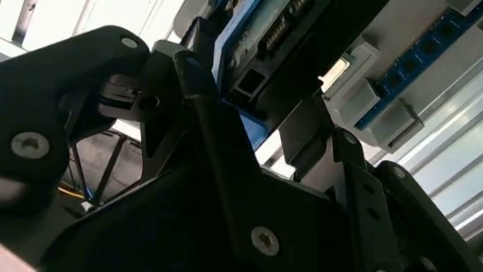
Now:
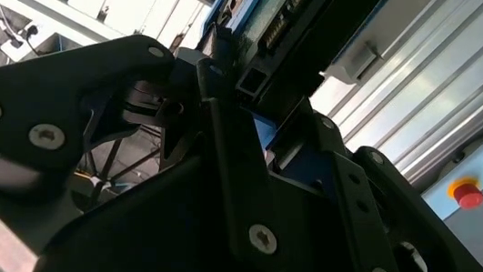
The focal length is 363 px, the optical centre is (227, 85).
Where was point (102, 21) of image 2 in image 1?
hidden
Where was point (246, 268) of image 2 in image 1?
on the gripper
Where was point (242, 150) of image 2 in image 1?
on the gripper
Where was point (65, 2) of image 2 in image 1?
[19, 44]
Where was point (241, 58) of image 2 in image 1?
moved
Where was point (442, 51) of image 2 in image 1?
out of view
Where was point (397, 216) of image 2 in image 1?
on the gripper
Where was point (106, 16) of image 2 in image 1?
hidden
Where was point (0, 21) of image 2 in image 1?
out of view
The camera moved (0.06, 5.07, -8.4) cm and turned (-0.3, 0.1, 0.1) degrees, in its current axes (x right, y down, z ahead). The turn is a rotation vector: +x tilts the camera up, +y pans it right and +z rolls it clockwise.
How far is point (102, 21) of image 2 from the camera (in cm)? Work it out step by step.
In image 1: hidden, so can't triangulate
Depth by eye: about 38.0 cm
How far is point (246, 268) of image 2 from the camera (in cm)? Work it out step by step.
In image 1: it moves with the camera, so can't triangulate
Depth by eye: about 6.0 cm
